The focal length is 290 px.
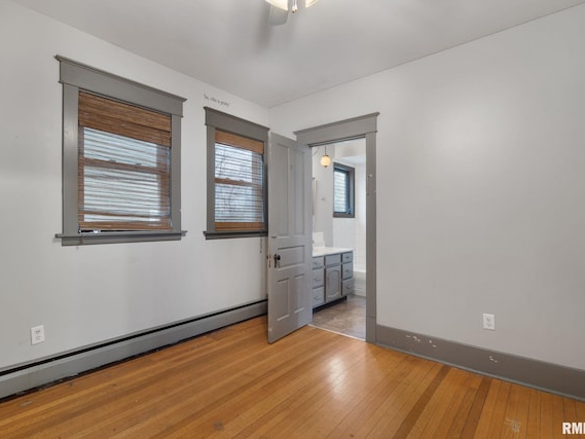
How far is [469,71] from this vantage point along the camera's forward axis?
8.53 ft

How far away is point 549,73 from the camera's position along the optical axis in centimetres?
229

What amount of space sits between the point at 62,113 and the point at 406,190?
3.14 metres

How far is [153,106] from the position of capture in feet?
9.24

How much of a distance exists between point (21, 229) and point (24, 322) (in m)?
0.70

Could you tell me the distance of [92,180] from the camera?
2.42m

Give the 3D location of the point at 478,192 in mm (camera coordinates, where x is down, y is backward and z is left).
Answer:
(-235, -2558, -1620)

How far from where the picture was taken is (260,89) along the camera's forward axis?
3.50 meters

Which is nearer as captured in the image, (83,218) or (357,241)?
(83,218)

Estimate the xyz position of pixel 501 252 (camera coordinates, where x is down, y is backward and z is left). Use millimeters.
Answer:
(275, -2467, -1748)

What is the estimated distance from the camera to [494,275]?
249 cm

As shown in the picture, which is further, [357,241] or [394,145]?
[357,241]

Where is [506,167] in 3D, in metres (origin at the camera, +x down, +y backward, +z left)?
(-0.44, -2.44, -1.77)

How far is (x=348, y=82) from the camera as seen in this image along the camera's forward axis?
329 centimetres

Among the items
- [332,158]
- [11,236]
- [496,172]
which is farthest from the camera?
[332,158]

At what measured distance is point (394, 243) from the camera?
2.98 m

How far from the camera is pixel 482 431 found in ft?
5.93

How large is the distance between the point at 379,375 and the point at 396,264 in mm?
1057

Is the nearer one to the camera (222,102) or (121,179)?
(121,179)

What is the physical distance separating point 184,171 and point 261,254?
1.55 meters

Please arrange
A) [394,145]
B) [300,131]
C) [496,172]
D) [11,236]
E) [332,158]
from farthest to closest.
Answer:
1. [332,158]
2. [300,131]
3. [394,145]
4. [496,172]
5. [11,236]

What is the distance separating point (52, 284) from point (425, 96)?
3668mm

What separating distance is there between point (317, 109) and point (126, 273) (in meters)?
2.79
